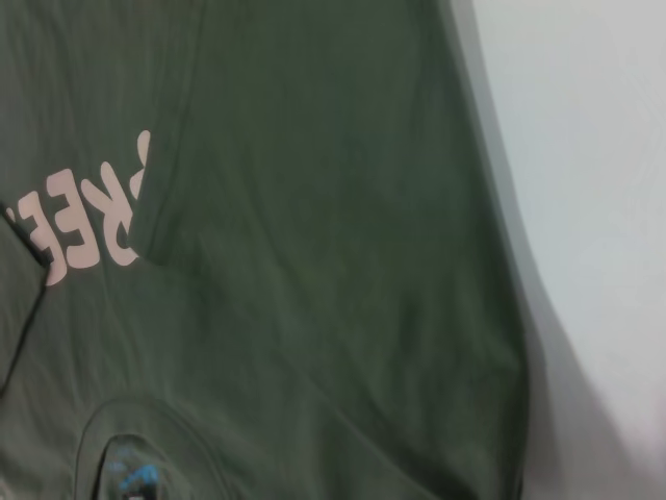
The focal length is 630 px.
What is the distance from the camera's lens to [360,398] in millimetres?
228

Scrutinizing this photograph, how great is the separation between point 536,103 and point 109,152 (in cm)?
21.9

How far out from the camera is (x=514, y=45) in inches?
7.15

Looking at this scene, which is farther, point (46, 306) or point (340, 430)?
point (46, 306)

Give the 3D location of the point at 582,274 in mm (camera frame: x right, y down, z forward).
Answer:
(68, 6, 177)

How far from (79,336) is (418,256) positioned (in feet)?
0.78

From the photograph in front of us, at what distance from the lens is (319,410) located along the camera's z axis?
243 mm

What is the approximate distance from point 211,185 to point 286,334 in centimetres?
7.2

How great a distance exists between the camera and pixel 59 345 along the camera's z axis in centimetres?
37.8

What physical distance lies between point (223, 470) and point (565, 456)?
16.0 centimetres

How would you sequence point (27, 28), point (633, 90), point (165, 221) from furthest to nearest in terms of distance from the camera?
point (27, 28)
point (165, 221)
point (633, 90)

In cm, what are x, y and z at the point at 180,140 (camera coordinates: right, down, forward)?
(-7.0, -5.0, 28.0)

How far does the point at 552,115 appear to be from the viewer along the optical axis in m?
0.18

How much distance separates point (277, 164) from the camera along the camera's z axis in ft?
0.80

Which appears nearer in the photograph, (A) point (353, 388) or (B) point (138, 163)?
(A) point (353, 388)

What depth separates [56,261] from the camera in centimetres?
36.8

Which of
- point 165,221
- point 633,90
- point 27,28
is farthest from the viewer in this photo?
point 27,28

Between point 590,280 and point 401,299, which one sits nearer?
point 590,280

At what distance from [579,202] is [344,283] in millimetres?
86

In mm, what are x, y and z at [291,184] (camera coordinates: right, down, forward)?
(-18, -26, 241)

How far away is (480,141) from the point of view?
0.19 meters

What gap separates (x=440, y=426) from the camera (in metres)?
0.21
